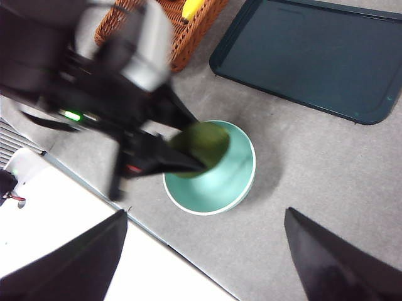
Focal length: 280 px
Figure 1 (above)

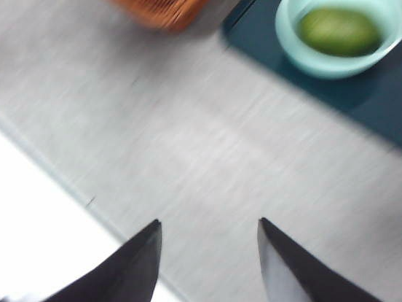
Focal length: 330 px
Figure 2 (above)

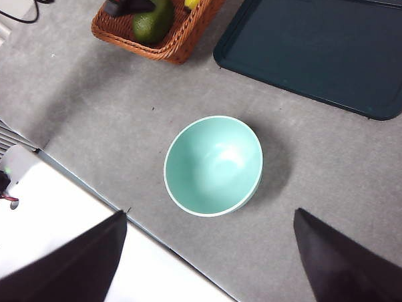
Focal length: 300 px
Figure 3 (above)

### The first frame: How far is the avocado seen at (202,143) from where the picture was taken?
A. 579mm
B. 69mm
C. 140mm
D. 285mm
D

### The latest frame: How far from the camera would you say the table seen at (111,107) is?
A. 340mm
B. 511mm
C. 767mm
B

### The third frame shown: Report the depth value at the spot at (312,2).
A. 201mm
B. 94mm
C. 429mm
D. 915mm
C

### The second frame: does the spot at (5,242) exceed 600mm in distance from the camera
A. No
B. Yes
A

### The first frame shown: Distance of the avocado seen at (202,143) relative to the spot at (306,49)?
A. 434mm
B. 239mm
B

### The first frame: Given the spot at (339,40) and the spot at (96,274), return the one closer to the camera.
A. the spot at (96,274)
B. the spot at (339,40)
A

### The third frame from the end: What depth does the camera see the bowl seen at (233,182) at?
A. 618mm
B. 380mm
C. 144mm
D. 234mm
B

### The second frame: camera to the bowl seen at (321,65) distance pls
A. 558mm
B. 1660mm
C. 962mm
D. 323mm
D

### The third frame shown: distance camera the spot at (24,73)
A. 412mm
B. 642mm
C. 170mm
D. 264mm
B

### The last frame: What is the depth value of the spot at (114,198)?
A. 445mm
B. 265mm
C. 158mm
A

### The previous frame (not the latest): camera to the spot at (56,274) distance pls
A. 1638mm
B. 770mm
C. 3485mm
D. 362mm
D

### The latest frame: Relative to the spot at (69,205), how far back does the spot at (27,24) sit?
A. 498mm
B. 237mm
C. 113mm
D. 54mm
B

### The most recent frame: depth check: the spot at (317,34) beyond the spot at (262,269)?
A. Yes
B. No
A

